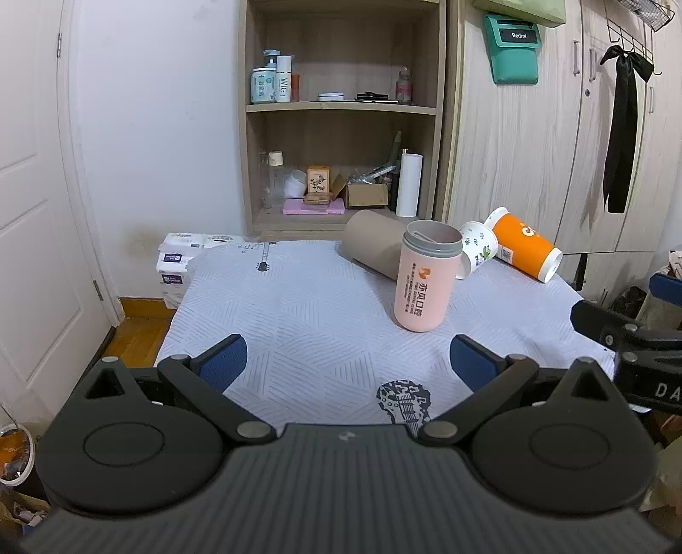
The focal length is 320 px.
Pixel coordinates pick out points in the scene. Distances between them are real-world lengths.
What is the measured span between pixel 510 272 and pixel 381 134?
0.688 metres

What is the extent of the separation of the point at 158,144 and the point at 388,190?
34.59 inches

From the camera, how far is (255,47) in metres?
0.672

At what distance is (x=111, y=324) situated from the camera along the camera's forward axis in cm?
124.3

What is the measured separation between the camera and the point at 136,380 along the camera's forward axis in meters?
0.075

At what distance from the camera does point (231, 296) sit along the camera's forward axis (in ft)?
1.284

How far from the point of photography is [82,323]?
1002mm

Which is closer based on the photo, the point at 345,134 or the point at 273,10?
the point at 273,10

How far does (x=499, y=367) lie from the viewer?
0.311ft

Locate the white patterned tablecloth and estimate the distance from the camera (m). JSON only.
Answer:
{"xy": [299, 315], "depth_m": 0.368}

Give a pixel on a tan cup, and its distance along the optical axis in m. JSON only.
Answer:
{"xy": [371, 247], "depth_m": 0.430}

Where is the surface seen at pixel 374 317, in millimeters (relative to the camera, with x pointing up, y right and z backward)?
(-64, 34, -371)

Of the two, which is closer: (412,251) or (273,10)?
(412,251)

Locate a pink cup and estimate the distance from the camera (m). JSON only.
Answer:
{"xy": [425, 281], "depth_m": 0.305}

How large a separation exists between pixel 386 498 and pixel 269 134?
3.423 feet

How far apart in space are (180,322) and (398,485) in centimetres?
36.2

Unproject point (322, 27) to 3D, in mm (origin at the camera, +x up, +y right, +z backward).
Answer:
(732, -71, -793)

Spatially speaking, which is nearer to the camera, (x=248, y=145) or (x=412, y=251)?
(x=412, y=251)

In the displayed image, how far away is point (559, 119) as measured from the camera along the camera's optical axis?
0.637 m

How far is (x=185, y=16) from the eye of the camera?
0.780 m
